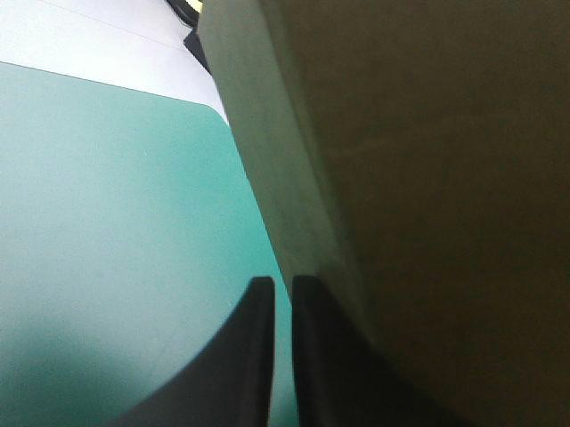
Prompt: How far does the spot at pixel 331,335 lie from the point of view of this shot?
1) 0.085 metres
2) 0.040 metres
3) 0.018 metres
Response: 1

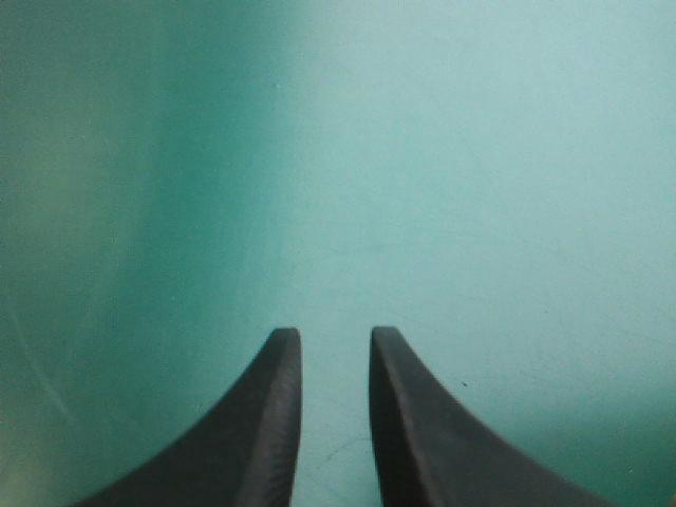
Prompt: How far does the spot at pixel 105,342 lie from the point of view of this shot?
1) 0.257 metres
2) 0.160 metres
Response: 1

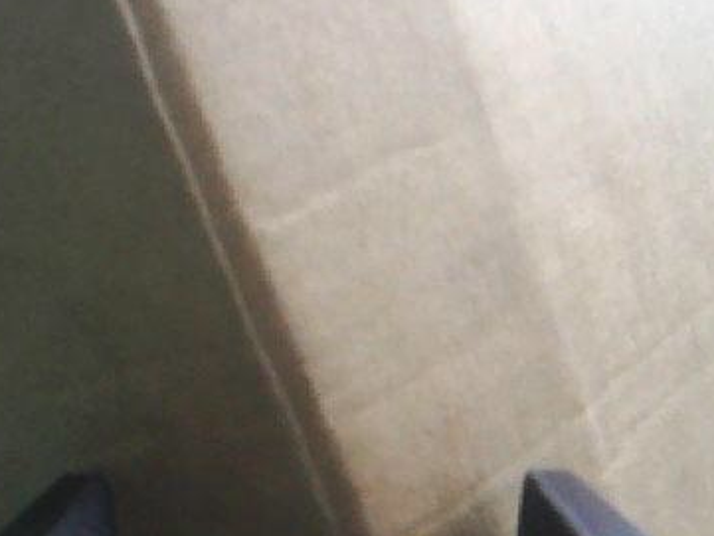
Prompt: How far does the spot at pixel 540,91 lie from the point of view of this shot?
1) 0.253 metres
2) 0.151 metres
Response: 2

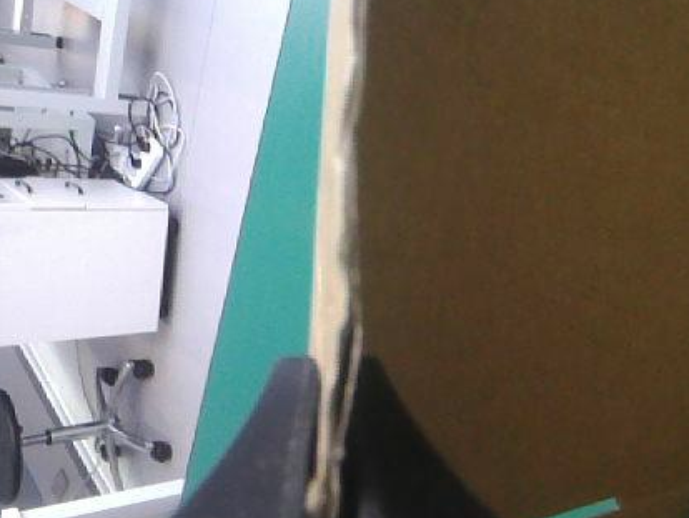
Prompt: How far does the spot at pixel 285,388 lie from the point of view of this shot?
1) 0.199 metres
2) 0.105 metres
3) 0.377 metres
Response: 2

